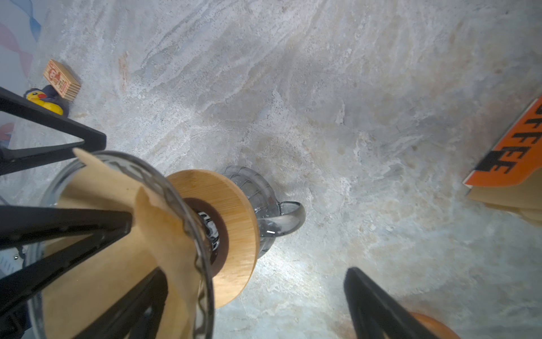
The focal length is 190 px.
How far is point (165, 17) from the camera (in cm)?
26.9
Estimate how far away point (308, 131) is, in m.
0.225
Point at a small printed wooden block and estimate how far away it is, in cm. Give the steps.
Pixel: (57, 74)
Opposite edges: (53, 86), (69, 73)
Size in the image = √((69 - 53)² + (86 - 73)²) = 21 px
Actual size ≈ 3.3 cm
Distance = focal length · actual size / size in the image = 190 · 3.3 / 21 = 29.9 cm
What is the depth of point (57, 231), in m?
0.088
